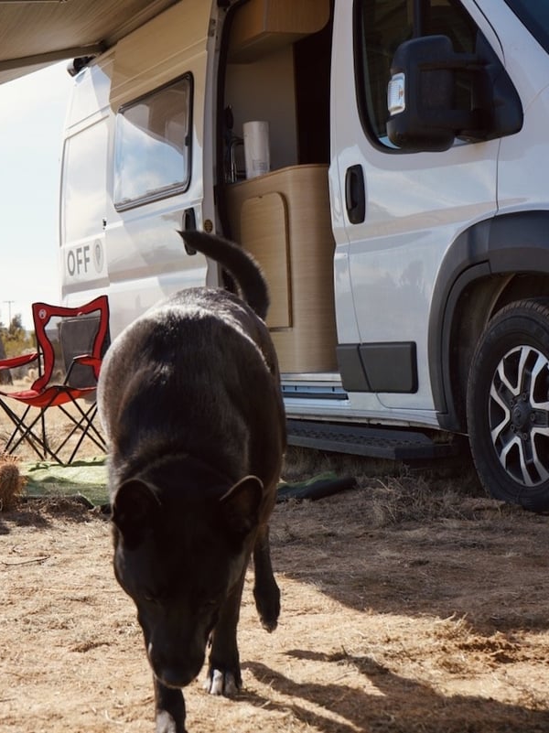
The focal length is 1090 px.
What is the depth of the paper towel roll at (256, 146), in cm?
717.2
